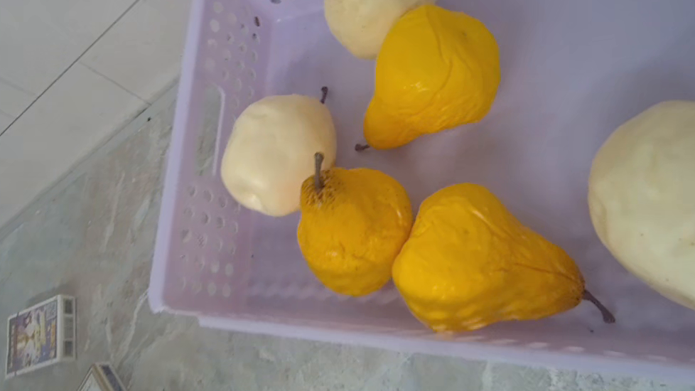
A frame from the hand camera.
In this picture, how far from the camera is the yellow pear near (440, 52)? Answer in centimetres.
25.4
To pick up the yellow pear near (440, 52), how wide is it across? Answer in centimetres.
6.6
